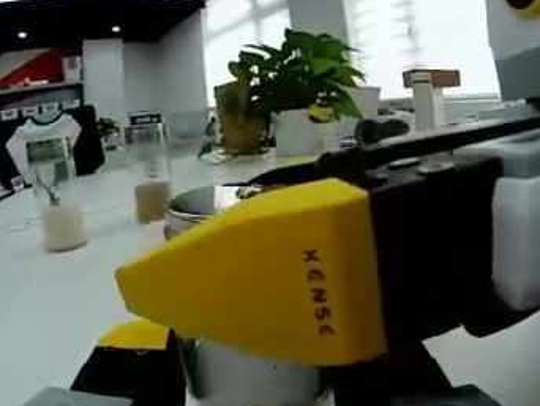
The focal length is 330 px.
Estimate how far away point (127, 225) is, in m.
0.404
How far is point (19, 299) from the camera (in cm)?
20.2
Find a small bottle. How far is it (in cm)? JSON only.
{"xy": [147, 138], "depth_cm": 39.3}
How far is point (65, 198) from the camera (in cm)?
31.2
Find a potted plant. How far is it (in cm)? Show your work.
Pixel: (294, 78)
Edges: (247, 113), (356, 69)
Apparent span = √((356 - 247)² + (113 - 69)²) = 118 px
Real span ≈ 33.2 cm
Distance = focal length × real span / apparent span = 330 × 33.2 / 118 = 92.8 cm
